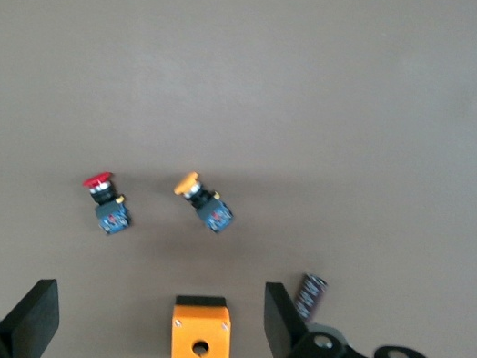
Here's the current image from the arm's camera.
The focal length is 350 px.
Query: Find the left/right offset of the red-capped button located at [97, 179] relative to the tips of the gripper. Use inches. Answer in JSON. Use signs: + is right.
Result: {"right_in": -4}
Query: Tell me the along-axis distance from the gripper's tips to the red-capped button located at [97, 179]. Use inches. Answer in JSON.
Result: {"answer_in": 12}
